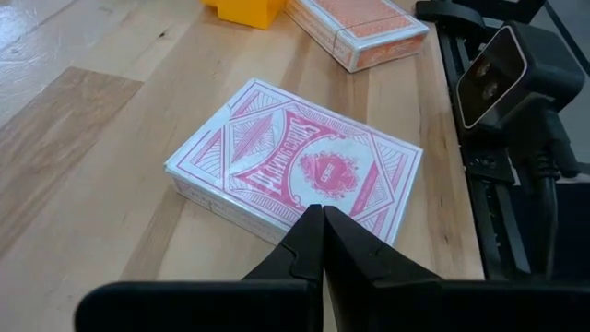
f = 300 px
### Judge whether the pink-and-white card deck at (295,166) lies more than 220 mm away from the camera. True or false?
false

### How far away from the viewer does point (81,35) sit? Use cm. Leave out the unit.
18.3

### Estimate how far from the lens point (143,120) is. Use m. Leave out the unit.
0.152

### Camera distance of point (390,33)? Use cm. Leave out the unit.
19.3

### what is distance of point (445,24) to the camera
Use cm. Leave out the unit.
24.1

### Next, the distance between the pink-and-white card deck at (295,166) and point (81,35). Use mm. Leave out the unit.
165

